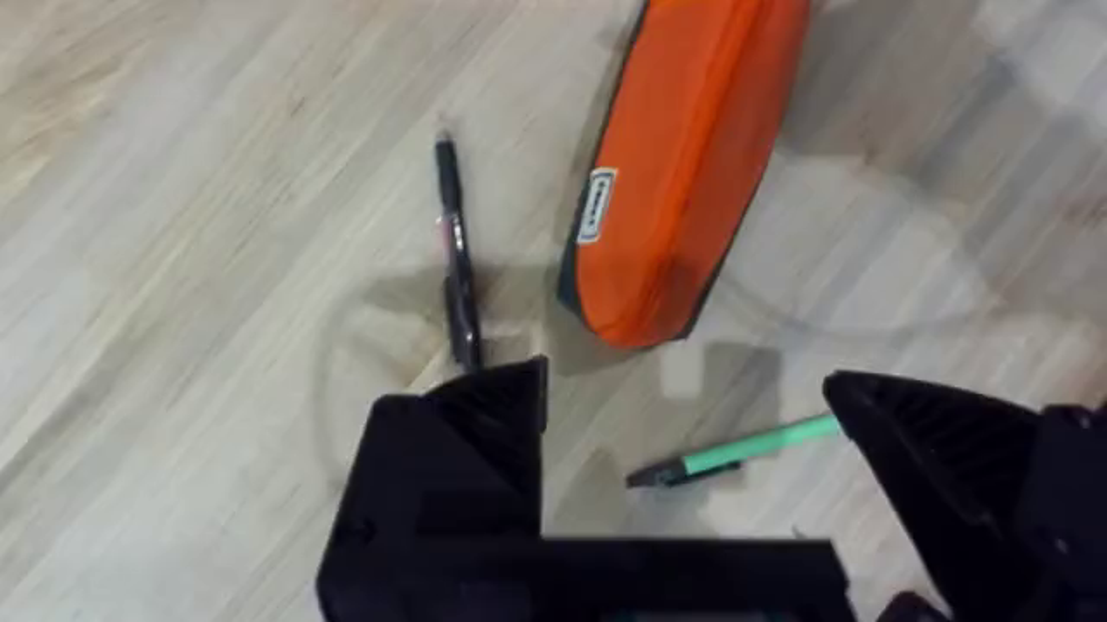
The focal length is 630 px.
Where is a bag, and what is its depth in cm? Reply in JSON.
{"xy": [694, 156], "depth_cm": 25.3}
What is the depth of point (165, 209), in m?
0.339
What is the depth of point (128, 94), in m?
0.338
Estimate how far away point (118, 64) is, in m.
0.338
